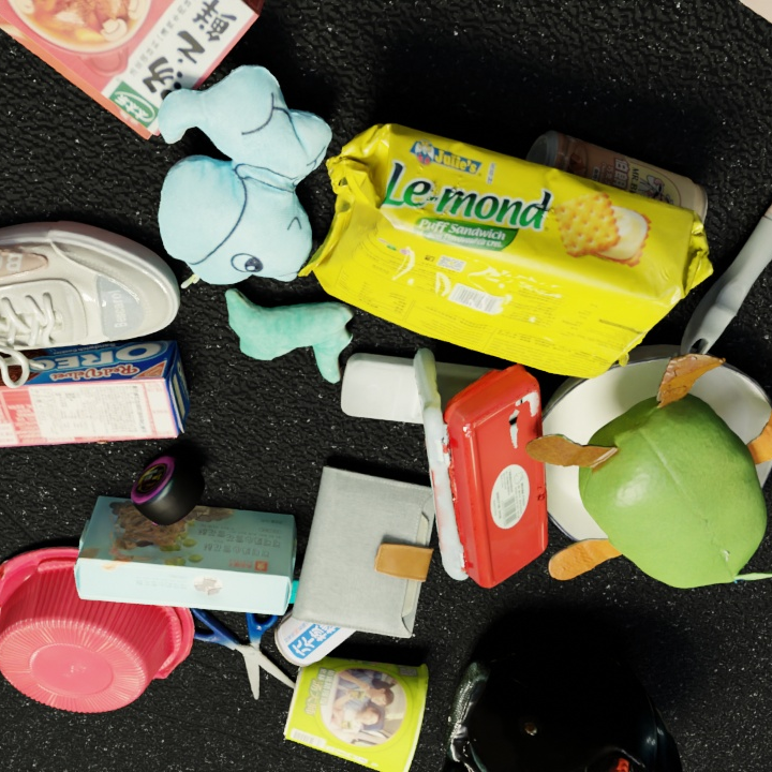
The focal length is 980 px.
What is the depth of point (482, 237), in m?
0.60
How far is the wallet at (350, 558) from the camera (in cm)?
82.3
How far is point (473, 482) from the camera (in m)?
0.71
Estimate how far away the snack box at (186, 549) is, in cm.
83.3
